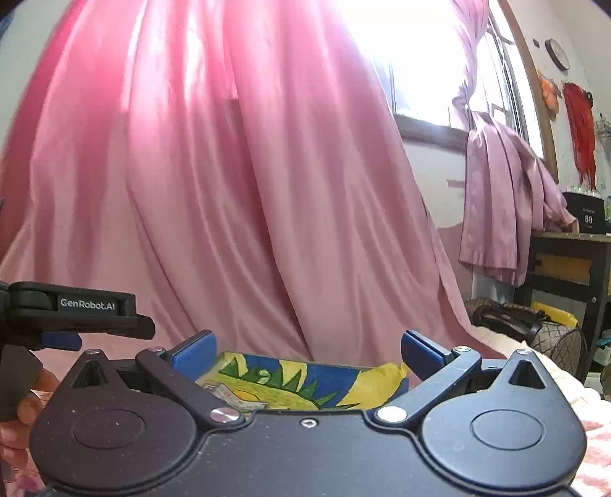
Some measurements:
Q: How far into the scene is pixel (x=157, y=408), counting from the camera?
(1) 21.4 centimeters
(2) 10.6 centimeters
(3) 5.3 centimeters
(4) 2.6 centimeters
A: 3
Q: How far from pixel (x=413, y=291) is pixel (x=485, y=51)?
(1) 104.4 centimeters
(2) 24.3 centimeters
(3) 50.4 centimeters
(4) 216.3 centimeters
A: 1
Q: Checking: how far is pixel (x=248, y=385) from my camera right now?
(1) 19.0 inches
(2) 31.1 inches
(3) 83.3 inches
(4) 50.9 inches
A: 1
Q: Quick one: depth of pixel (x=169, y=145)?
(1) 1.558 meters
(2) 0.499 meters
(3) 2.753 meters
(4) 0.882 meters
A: 2
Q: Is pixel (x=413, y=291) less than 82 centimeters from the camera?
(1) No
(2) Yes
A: 2
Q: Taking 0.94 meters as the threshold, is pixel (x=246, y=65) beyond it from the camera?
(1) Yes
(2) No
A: 2
